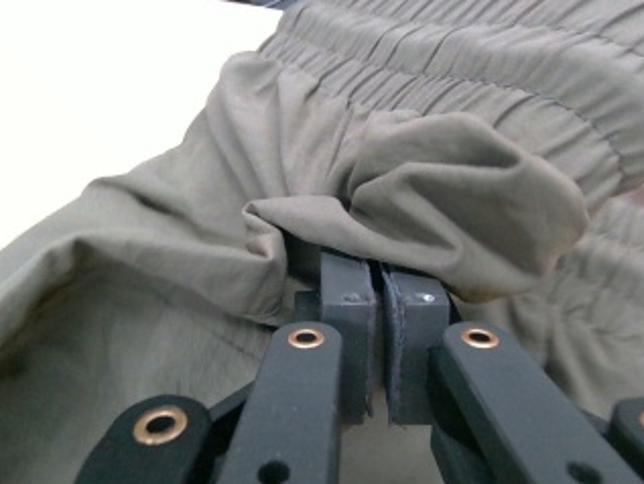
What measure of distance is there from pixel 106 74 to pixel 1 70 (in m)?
0.08

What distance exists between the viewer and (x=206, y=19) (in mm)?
286

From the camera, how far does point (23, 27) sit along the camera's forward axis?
32.0cm

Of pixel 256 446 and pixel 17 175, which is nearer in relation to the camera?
pixel 256 446

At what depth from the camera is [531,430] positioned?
0.05 meters

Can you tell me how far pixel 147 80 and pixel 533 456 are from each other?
28.2 cm

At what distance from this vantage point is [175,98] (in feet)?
0.84

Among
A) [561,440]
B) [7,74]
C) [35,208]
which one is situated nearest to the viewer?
[561,440]

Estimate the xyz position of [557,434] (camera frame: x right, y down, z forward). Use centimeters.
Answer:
(2.8, 2.3, 5.2)

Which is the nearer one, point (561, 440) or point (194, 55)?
point (561, 440)

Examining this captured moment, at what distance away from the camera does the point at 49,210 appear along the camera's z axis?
0.23 m

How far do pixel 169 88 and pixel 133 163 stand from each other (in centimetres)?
5.5

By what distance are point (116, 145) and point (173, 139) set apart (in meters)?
0.03

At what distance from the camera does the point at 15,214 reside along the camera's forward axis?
23.5cm

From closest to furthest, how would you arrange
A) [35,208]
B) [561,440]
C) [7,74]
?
[561,440] < [35,208] < [7,74]

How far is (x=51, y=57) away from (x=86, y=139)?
0.297 feet

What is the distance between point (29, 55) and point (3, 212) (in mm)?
132

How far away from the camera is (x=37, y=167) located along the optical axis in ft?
0.81

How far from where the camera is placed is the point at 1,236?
229 millimetres

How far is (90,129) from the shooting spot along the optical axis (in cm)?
25.7

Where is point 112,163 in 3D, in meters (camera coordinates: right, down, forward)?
(-0.113, -0.042, 0.240)

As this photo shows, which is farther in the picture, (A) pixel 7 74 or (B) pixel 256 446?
(A) pixel 7 74

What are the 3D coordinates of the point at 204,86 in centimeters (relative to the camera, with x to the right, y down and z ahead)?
(-6.8, -9.0, 25.6)
